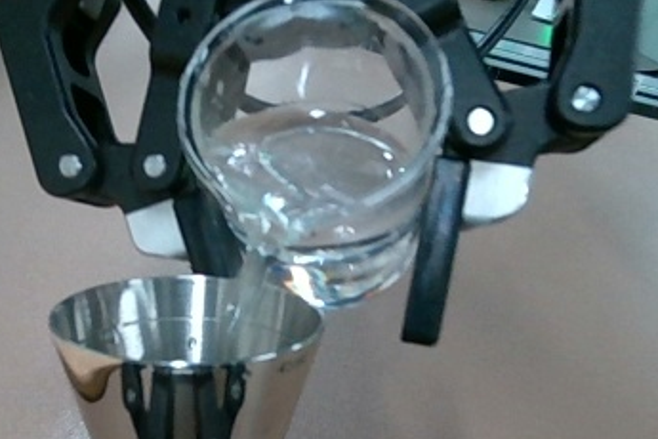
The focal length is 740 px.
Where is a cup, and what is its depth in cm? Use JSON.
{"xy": [317, 90], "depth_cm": 16.3}
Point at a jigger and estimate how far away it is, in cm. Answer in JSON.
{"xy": [185, 367], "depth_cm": 11.2}
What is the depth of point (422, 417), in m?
0.332
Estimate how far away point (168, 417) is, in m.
0.115
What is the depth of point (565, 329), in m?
0.439
